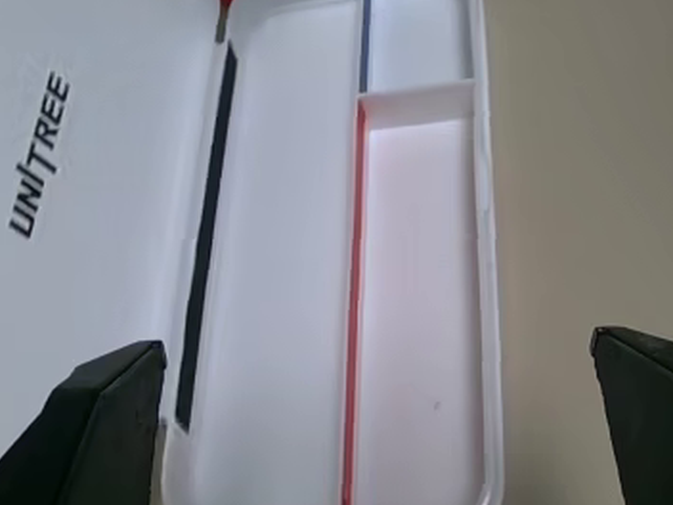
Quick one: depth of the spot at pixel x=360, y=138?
Approx. 24.4 cm.
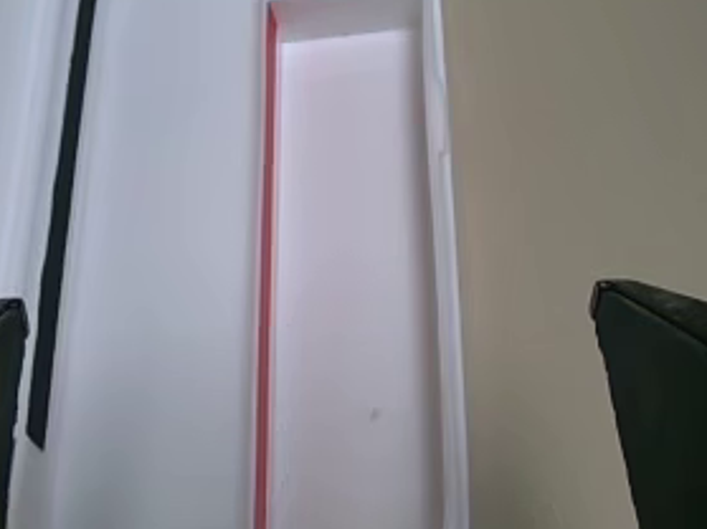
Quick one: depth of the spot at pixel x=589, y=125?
Approx. 24.7 cm.
